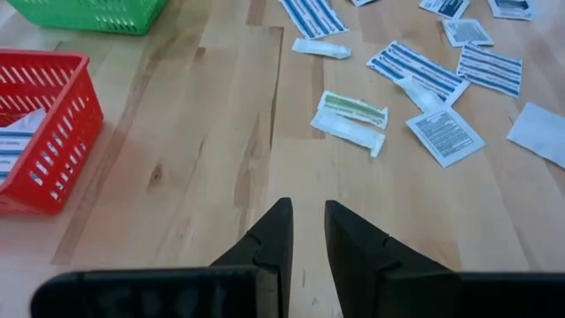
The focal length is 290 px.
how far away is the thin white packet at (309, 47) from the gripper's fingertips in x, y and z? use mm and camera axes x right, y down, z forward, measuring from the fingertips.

[15, -138, 189]

